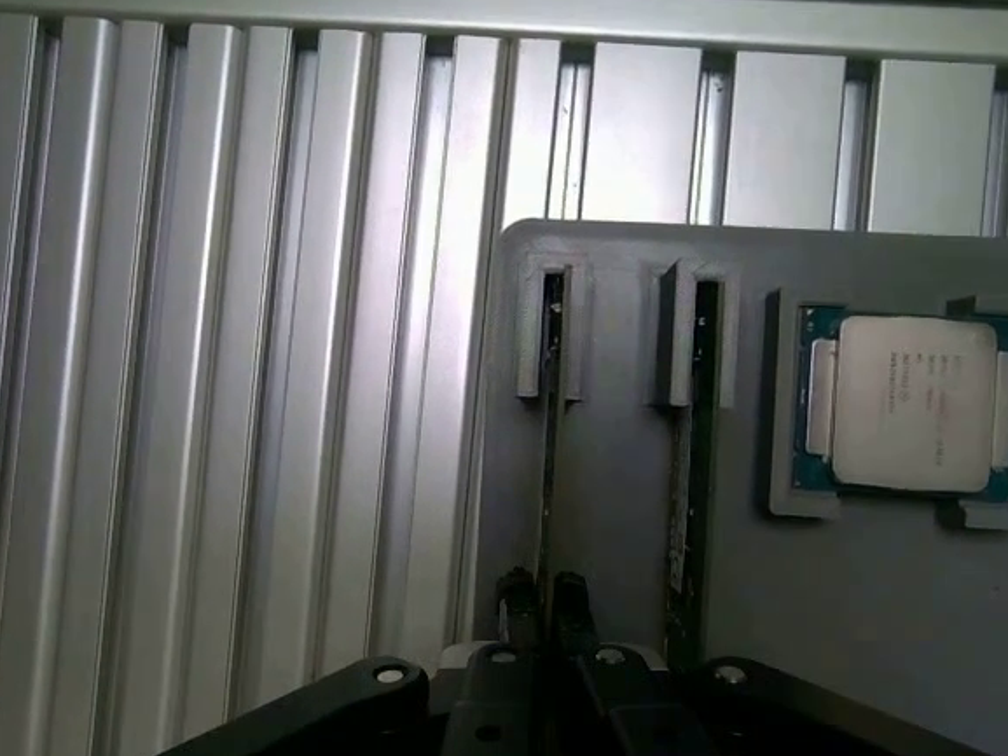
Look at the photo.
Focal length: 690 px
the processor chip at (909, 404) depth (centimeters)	16.9
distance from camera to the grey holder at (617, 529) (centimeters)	18.7
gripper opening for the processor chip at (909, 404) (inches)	1.5
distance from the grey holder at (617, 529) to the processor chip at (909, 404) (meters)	0.079
